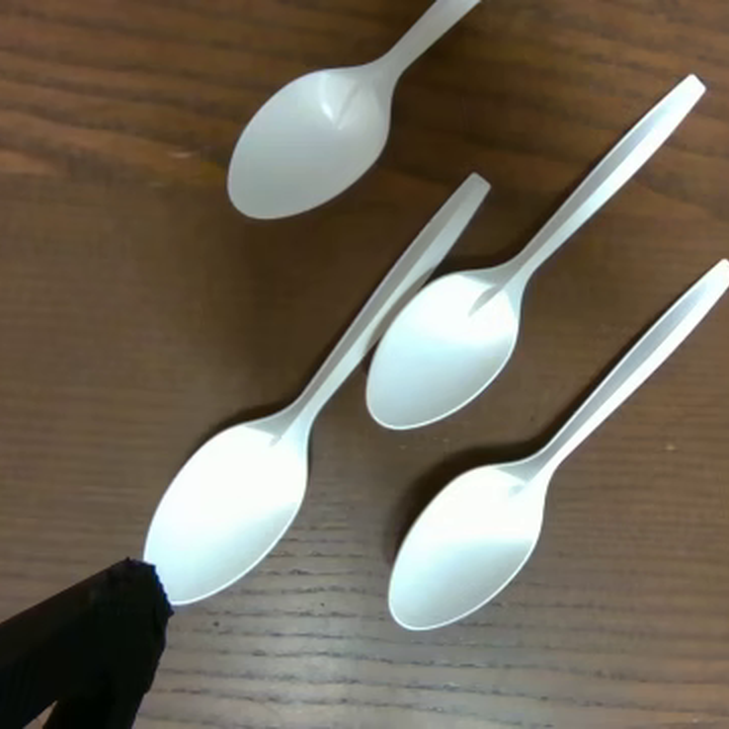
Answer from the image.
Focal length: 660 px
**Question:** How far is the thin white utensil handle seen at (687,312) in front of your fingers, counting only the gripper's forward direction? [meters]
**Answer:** 0.149 meters

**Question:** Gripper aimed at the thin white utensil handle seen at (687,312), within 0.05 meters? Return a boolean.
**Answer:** False

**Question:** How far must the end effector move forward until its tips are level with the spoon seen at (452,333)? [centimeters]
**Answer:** 12.5 centimeters

